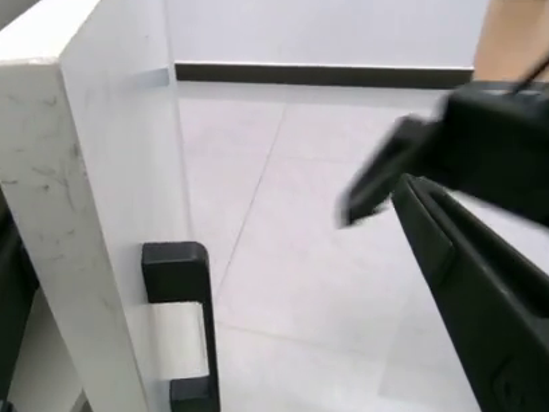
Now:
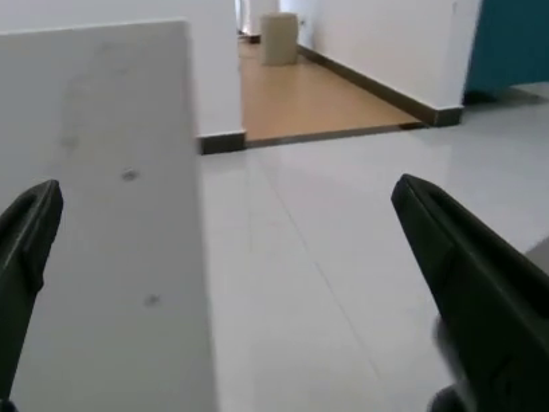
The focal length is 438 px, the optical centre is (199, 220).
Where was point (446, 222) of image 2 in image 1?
on the gripper
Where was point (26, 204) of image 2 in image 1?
on the gripper
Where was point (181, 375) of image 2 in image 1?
hidden
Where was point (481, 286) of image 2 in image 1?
on the gripper
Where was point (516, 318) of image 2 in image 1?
on the gripper
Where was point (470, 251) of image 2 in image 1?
on the gripper
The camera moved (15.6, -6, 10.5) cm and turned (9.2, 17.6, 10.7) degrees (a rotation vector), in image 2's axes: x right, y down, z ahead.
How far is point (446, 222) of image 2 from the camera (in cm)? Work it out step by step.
Same point in image 1: it moves with the camera, so can't triangulate
Depth ≈ 10.7 cm
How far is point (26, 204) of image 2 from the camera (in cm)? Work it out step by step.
Same point in image 1: it moves with the camera, so can't triangulate
Depth ≈ 11.7 cm
